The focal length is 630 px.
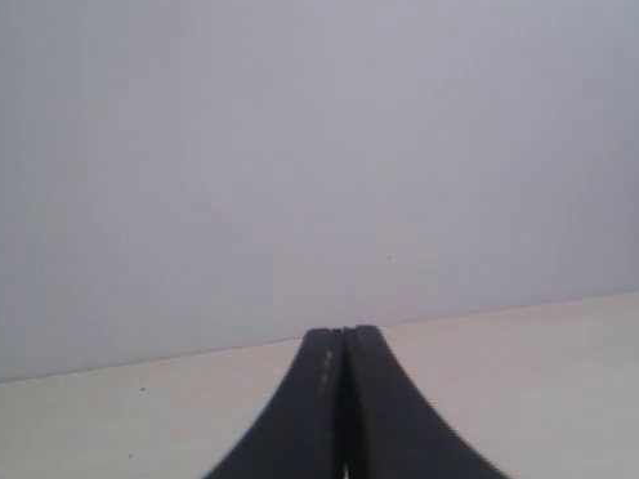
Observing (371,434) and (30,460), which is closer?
(371,434)

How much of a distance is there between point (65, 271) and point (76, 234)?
4.2 centimetres

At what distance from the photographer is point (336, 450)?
9.1cm

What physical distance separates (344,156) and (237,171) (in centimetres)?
11.1

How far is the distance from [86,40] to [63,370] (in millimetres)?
354

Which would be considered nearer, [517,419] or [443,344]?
[517,419]

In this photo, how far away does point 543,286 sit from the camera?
0.72 metres

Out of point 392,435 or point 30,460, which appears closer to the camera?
point 392,435

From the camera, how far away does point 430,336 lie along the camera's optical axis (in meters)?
0.69

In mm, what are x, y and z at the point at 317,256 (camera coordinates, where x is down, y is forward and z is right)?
(19, 689, -2)

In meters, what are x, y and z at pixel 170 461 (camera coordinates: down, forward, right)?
(0.179, 0.534, -0.120)

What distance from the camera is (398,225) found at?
682mm

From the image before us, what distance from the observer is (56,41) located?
1.925 feet

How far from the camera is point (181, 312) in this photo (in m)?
0.70

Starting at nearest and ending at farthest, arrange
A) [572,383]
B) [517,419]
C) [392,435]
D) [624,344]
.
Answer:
1. [392,435]
2. [517,419]
3. [572,383]
4. [624,344]

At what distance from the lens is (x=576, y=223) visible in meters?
0.69

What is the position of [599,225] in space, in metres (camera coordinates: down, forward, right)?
(-0.015, 0.693, 0.306)

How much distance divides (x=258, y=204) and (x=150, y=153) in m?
0.12

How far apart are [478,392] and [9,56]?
529 mm

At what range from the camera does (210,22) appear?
583 millimetres

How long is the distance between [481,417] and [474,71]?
325mm

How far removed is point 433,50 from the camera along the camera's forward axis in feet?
1.99

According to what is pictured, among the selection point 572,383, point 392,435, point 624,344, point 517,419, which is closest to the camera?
point 392,435
